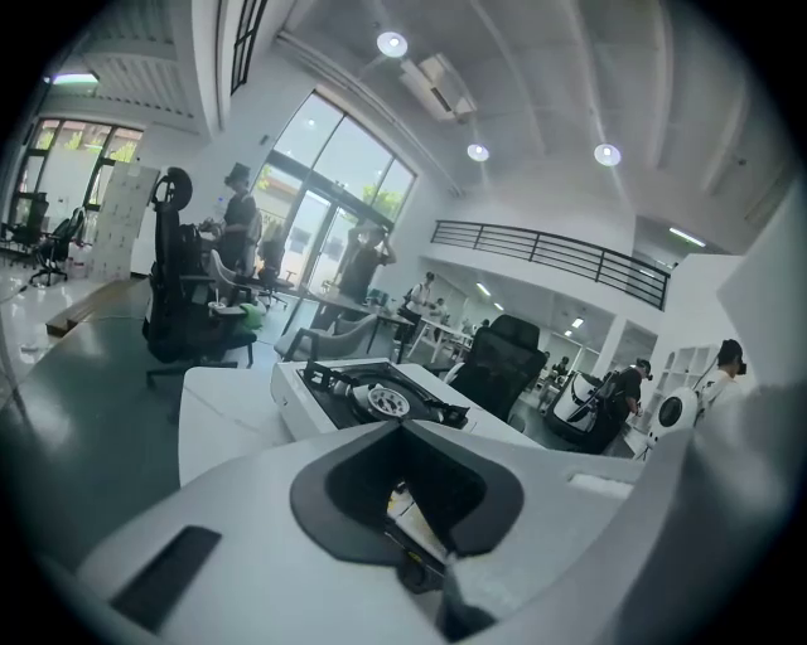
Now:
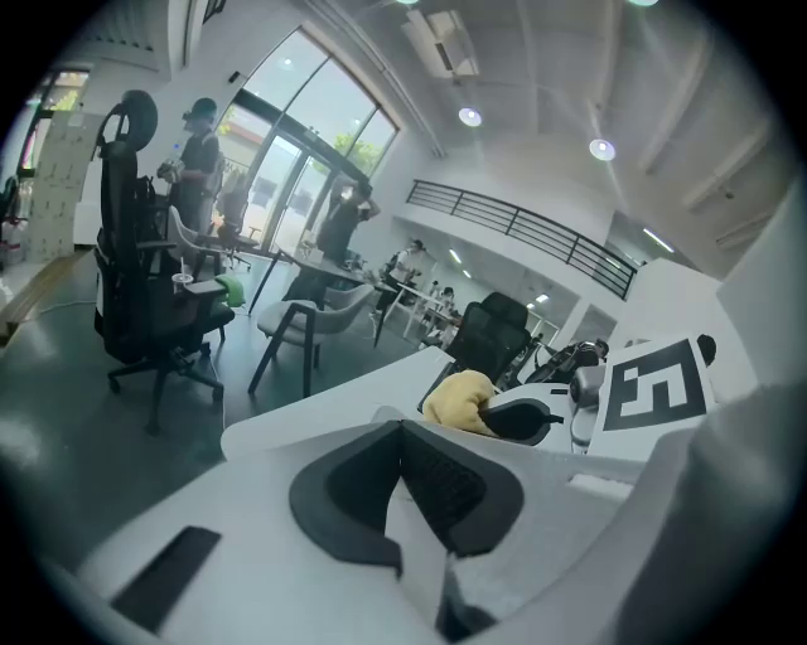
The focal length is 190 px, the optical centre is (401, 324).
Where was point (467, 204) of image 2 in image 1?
[488, 237]
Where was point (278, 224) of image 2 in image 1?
[313, 269]
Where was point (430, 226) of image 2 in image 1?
[455, 262]
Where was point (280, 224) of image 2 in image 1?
[315, 269]
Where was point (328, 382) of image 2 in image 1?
hidden
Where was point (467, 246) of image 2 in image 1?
[494, 278]
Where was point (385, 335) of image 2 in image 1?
hidden
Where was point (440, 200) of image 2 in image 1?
[462, 237]
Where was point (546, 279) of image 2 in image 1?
[577, 300]
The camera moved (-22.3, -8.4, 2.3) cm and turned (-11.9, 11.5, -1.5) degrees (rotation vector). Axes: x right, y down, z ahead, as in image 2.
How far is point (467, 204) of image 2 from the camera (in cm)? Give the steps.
In image 1: (488, 237)
Lens distortion: too large to triangulate
Depth ≈ 422.1 cm
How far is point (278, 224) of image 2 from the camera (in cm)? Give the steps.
In image 1: (313, 269)
Lens distortion: too large to triangulate
Depth ≈ 323.7 cm
